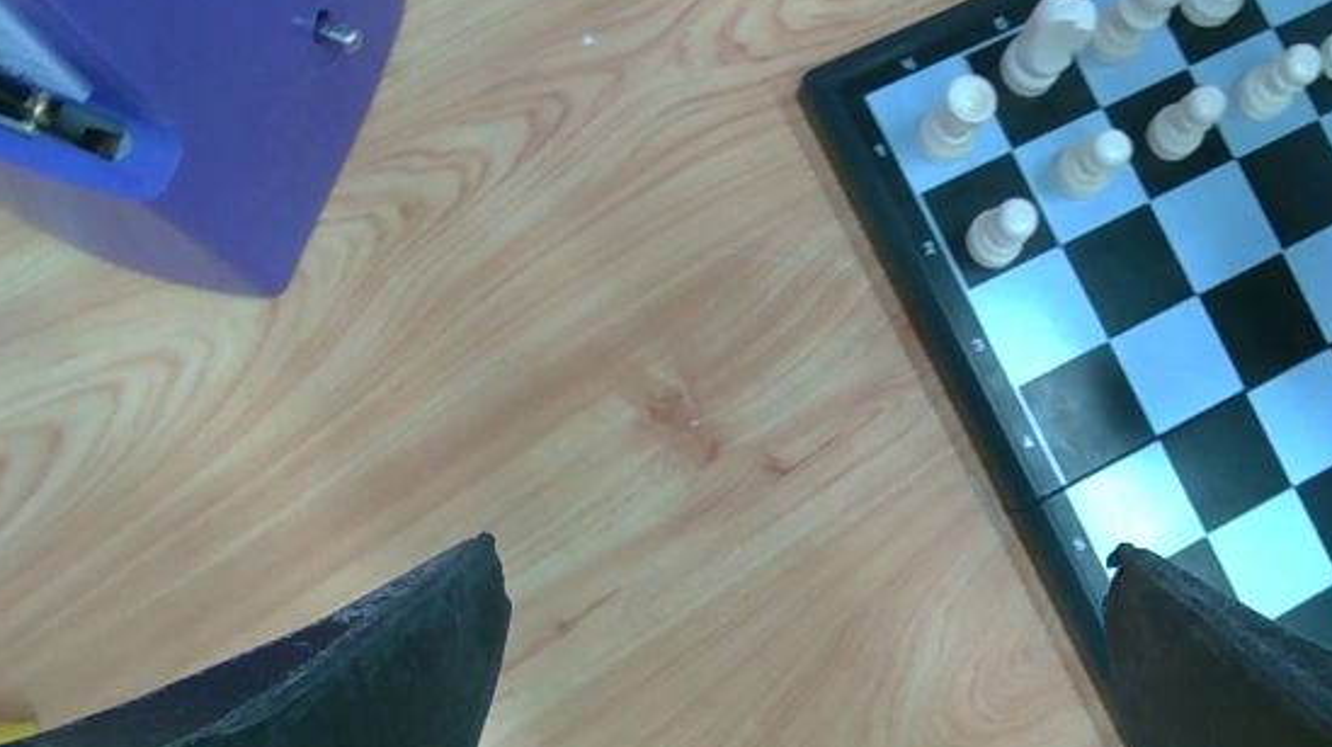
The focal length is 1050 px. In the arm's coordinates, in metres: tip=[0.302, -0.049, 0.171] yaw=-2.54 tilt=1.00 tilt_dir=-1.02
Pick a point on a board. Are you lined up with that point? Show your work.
Board: pixel (1313, 367)
Where the gripper would land if it went straight down: (756, 562)
Error right in the image ≈ 0.168 m
Error up in the image ≈ 0.062 m
Image right, in the arm's axes = (cos(yaw), sin(yaw)) = (cos(-2.54), sin(-2.54)) = (-0.824, -0.566)
Image up, in the arm's axes = (-sin(yaw), cos(yaw)) = (0.566, -0.824)
Move = error right × image right + error up × image up = 0.168 × (-0.824, -0.566) + 0.062 × (0.566, -0.824) = (-0.103, -0.146) m
New position = tip + move = (0.302, -0.049) + (-0.103, -0.146) = (0.199, -0.195) m
Length of the move = √((-0.103)² + (-0.146)²) = 0.179 m
Lined up (within 0.02 m)? 0.179 ≥ 0.02, so no
